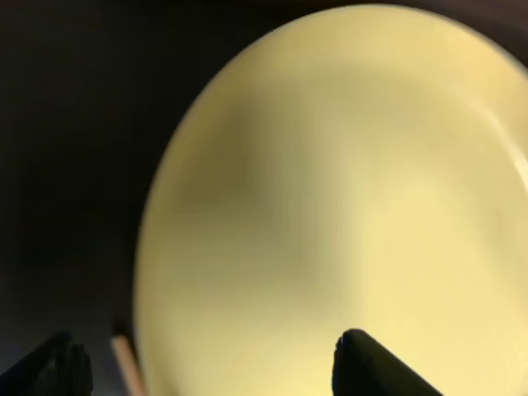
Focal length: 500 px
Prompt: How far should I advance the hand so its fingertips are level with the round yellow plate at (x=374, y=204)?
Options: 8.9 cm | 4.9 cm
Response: 8.9 cm

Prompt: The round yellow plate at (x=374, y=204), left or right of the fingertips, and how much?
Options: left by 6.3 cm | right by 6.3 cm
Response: right by 6.3 cm

